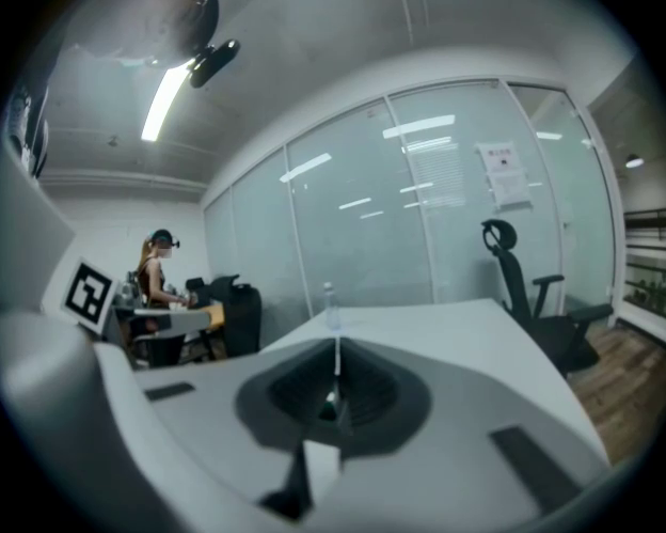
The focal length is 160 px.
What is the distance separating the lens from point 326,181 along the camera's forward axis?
128.6 centimetres

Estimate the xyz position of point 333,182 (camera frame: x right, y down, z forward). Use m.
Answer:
(0.003, -0.712, 1.255)

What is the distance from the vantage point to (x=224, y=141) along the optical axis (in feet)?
6.63

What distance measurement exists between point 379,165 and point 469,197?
682 mm

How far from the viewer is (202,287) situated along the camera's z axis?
2365 mm

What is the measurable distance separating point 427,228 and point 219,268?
289.8cm

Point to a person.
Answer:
(157, 275)

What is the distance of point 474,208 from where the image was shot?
81.5 centimetres

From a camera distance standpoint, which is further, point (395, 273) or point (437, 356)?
point (395, 273)

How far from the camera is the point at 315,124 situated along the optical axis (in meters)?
1.24

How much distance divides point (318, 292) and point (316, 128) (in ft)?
5.18

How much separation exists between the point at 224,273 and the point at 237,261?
500 mm

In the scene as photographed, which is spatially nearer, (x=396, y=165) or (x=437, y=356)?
(x=437, y=356)

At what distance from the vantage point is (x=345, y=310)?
3.301 ft

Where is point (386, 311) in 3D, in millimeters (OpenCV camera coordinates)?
(302, 253, 858)

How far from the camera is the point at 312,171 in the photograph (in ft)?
4.39

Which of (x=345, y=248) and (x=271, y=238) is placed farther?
(x=271, y=238)

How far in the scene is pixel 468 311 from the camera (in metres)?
0.59
